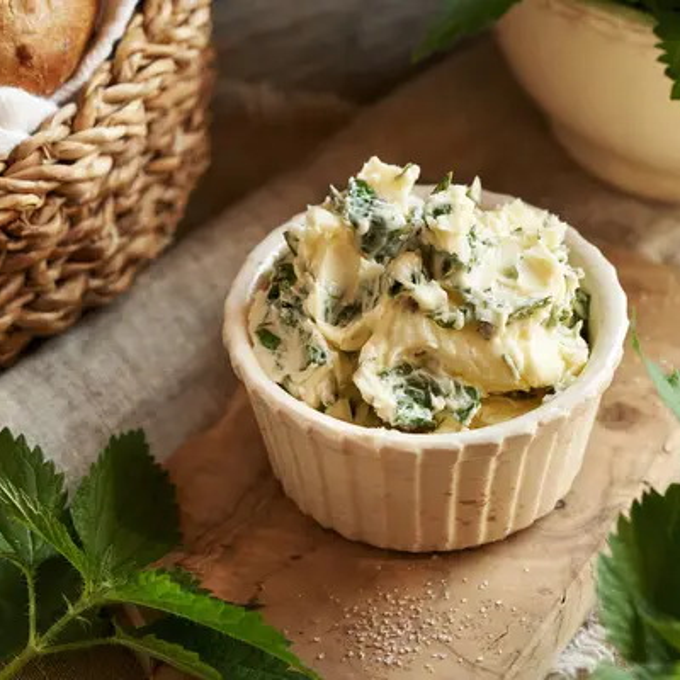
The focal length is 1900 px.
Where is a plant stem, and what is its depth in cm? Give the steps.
Position in the image: (31, 604)
Endpoints: (28, 568), (33, 646)
Apparent size = √((33 − 28)² + (646 − 568)²) = 78 px
Real size ≈ 1.8 cm
Depth = focal length × real size / apparent size = 1900 × 1.8 / 78 = 43.8 cm
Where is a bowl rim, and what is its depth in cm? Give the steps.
Position in the image: (488, 434)
Endpoints: (226, 349), (621, 352)
Apparent size = √((621 − 226)² + (352 − 349)²) = 395 px
Real size ≈ 9.3 cm
Depth = focal length × real size / apparent size = 1900 × 9.3 / 395 = 44.7 cm
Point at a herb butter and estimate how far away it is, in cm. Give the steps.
Position in the image: (422, 305)
Endpoints: (252, 301), (585, 311)
Apparent size = √((585 − 252)² + (311 − 301)²) = 333 px
Real size ≈ 7.6 cm
Depth = focal length × real size / apparent size = 1900 × 7.6 / 333 = 43.4 cm
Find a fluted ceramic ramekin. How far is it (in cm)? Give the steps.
Position in the image: (430, 464)
Endpoints: (267, 451), (590, 427)
Apparent size = √((590 − 267)² + (451 − 427)²) = 324 px
Real size ≈ 7.5 cm
Depth = focal length × real size / apparent size = 1900 × 7.5 / 324 = 44.0 cm
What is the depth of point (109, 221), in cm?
48.4
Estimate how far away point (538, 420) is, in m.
0.428
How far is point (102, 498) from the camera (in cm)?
45.0
